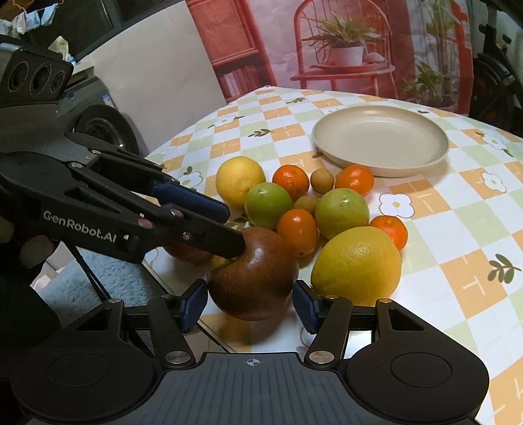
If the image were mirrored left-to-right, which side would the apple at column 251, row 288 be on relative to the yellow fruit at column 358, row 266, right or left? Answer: right
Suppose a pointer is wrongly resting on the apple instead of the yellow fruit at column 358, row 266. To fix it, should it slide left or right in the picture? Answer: right
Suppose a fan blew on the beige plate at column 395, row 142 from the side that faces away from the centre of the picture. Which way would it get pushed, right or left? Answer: left
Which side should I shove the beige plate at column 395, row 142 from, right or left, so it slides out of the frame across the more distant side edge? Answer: right
